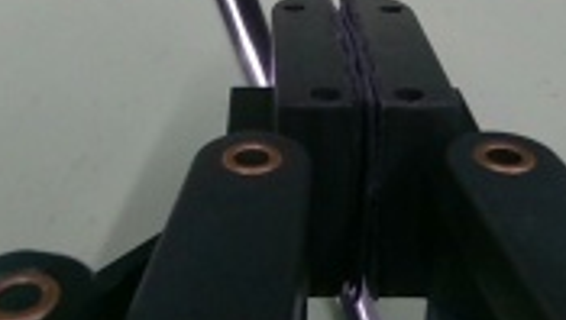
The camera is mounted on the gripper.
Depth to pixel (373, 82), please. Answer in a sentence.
From the lens, pixel (373, 82) is about 88 mm away.
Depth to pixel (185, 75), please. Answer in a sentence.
From the lens, pixel (185, 75) is about 131 mm away.
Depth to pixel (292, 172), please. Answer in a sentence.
From the lens, pixel (292, 172) is about 75 mm away.
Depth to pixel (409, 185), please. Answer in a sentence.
From the lens, pixel (409, 185) is about 86 mm away.
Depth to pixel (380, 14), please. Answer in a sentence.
From the lens, pixel (380, 14) is about 103 mm away.
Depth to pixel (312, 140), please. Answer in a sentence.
From the lens, pixel (312, 140) is about 84 mm away.
